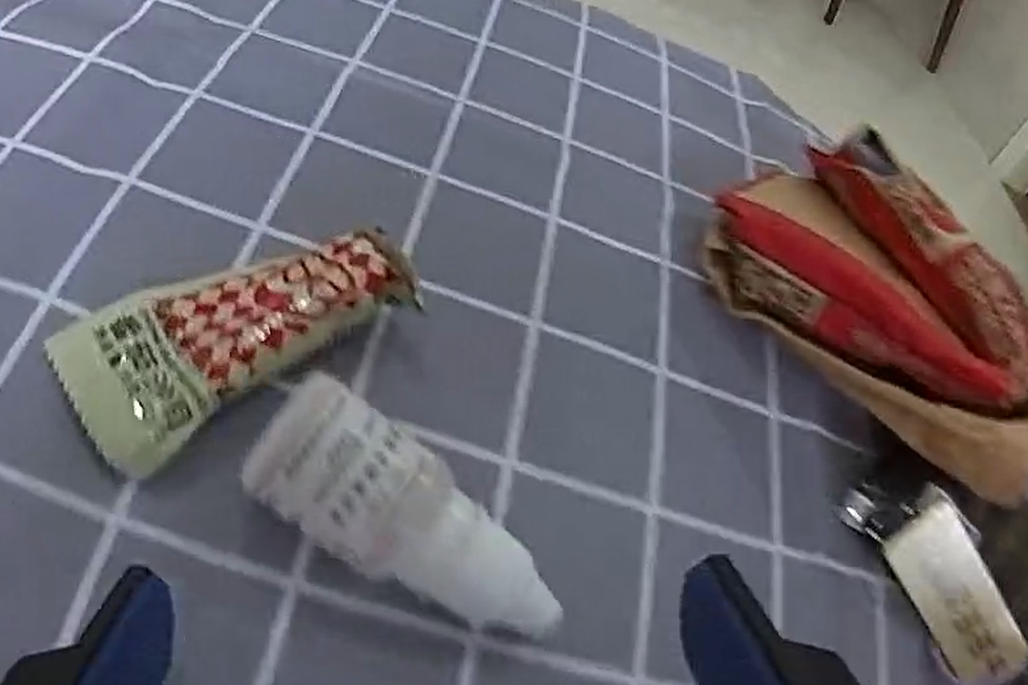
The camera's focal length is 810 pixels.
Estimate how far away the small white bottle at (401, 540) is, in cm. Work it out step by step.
Actual size ≈ 2.1 cm
Edge pixels: (376, 577), (449, 473)
Apparent size = √((449 - 376)² + (577 - 473)²) = 127 px
Distance = focal length × actual size / apparent size = 810 × 2.1 / 127 = 13.4 cm
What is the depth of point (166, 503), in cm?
13.5
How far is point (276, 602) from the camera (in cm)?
13.1
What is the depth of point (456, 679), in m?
0.132
